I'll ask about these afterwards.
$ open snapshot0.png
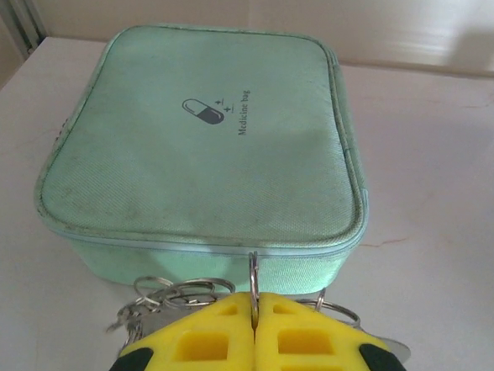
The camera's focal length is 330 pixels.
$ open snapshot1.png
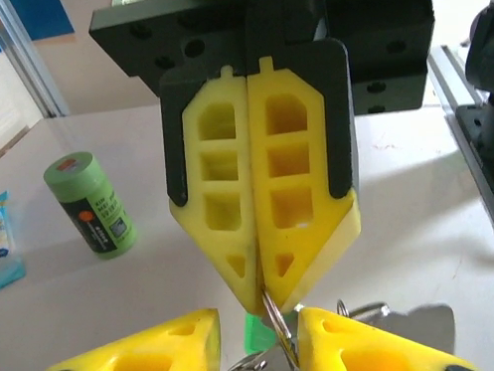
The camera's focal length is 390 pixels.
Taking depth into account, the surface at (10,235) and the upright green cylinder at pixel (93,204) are 17.4 cm apart.
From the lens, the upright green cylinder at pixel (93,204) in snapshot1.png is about 37.6 cm away.
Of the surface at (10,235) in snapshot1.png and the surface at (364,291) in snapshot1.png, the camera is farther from the surface at (10,235) in snapshot1.png.
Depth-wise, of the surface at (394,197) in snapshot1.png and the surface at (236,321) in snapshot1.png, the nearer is the surface at (236,321) in snapshot1.png.
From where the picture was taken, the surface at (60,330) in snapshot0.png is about 24.7 cm away.
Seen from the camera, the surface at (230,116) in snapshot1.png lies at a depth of 10.8 cm.
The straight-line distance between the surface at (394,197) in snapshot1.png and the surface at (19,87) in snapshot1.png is 74.1 cm.
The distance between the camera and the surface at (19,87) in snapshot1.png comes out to 77.4 cm.
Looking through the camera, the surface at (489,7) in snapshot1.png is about 32.8 cm away.
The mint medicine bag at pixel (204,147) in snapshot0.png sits 24.9 cm from the camera.
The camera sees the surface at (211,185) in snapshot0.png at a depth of 22.6 cm.
